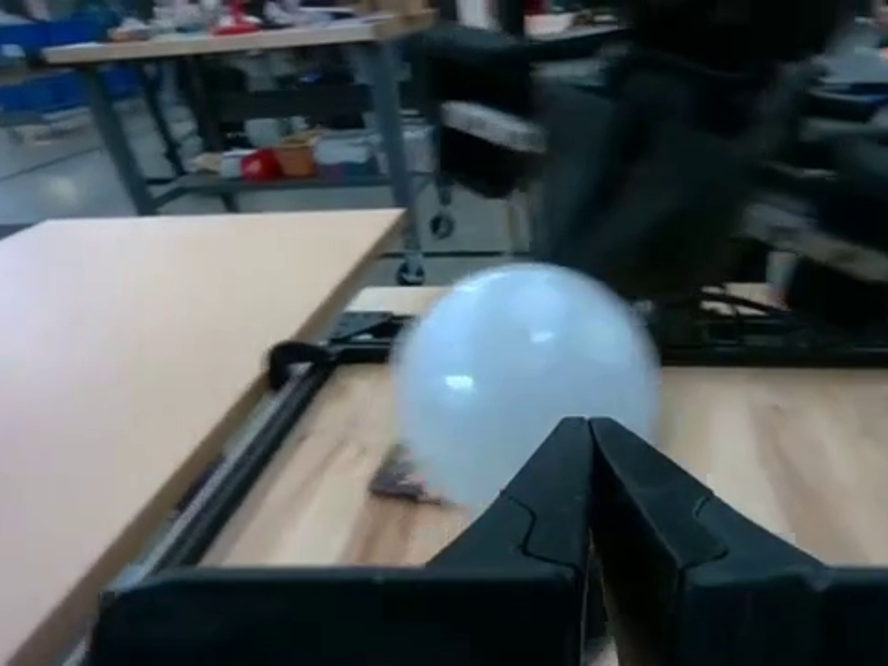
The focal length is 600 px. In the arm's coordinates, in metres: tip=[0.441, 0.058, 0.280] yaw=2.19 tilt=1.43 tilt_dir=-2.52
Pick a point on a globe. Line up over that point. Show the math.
Globe: pixel (526, 372)
Where the gripper would land: below the picture
Gap right in the picture ≈ -0.012 m
Gap up in the picture ≈ 0.020 m
Picture right, in the arm's axes = (cos(yaw), sin(yaw)) = (cos(2.19), sin(2.19)) = (-0.580, 0.814)
Picture up, in the arm's axes = (-sin(yaw), cos(yaw)) = (-0.814, -0.580)
Move = gap right * picture right + gap up * picture up = -0.012 * (-0.580, 0.814) + 0.020 * (-0.814, -0.580) = (-0.009, -0.021) m
Goal = tip + move = (0.441, 0.058) + (-0.009, -0.021) = (0.432, 0.037) m
Length of the move = sqrt((-0.009)^2 + (-0.021)^2) = 0.023 m
Lined up before the move (within 0.02 m)? 0.023 >= 0.02, so no
